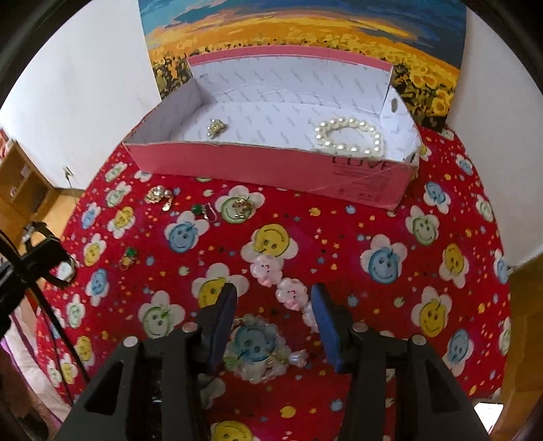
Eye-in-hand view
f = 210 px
### Please report the distance between the lens and pixel (301, 132). In centimeters, please. Use a full sentence.
The camera is separated from pixel (301, 132) by 20.5 cm.

### What is the distance between the camera and pixel (378, 162)? In centimeters, please. Use a full sentence.
Pixel (378, 162) has a depth from the camera of 11.6 cm.

### Distance from camera to pixel (319, 155): does it exceed 7.7 cm?
Yes

### If you stretched a string from pixel (319, 155) straight to pixel (378, 162), how long would it be? In centimeters, please. Use a full sentence.
The vector from pixel (319, 155) to pixel (378, 162) has a length of 4.0 cm.

